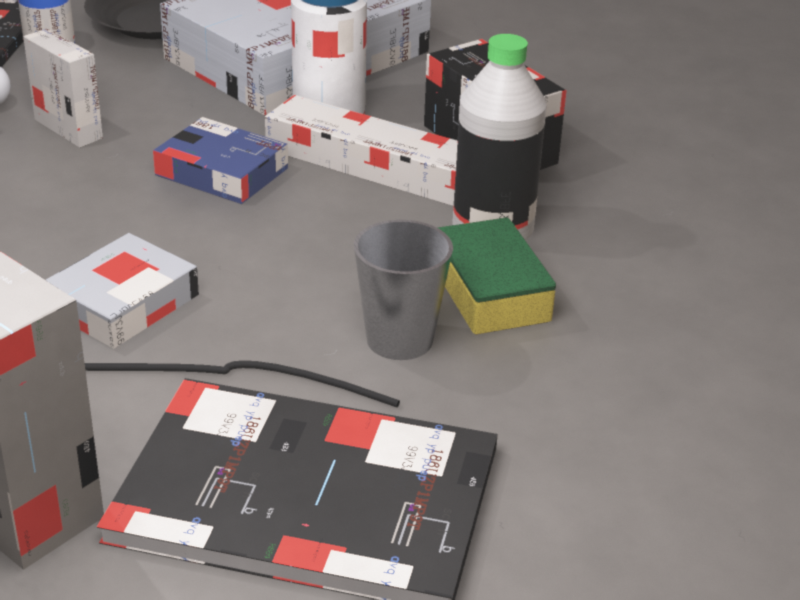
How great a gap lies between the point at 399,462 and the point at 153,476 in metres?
0.159

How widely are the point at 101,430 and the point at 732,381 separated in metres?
0.452

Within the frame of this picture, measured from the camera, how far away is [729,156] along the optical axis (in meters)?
1.278

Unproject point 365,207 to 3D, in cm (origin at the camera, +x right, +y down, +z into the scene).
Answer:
(-3.0, -8.0, 118.5)

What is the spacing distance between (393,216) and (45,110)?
0.352 metres

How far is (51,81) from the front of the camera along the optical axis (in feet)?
4.071

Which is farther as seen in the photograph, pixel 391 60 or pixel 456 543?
pixel 391 60

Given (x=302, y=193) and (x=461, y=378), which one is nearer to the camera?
(x=461, y=378)

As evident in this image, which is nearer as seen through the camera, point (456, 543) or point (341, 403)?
point (456, 543)

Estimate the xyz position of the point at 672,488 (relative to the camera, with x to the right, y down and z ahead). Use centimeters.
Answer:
(18.0, 12.4, 90.8)

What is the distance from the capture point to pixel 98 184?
3.945 feet

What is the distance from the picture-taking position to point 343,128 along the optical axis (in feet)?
4.023

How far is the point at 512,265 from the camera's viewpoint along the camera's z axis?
105.3 centimetres

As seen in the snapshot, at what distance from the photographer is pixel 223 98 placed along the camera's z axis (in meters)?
1.342

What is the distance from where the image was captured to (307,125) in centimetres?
122.9

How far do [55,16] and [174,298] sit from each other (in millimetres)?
455

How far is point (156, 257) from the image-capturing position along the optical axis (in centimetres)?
106.1
